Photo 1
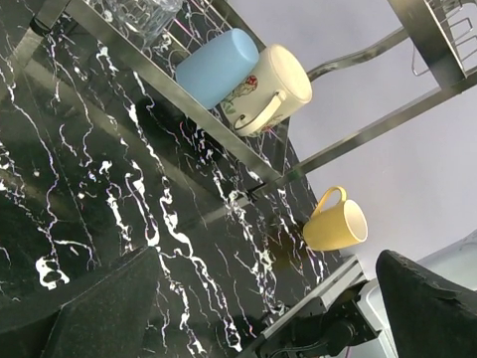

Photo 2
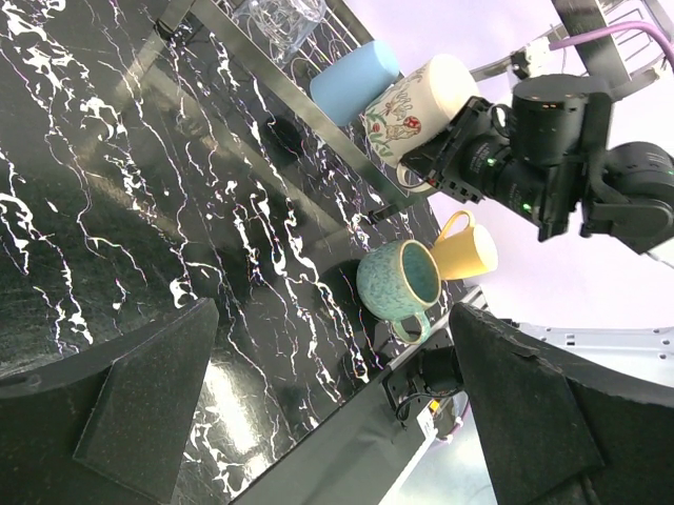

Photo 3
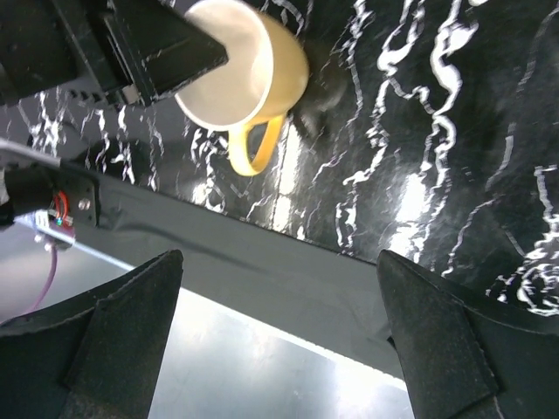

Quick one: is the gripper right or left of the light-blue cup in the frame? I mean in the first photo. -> Right
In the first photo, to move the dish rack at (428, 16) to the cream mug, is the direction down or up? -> Down
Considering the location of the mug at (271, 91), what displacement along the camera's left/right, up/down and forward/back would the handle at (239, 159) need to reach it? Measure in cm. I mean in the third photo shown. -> Right 2.4 cm, then up 3.9 cm, then back 2.8 cm
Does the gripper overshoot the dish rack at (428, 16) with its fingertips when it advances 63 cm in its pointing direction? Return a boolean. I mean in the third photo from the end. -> True
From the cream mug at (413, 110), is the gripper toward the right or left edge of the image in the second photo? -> Left
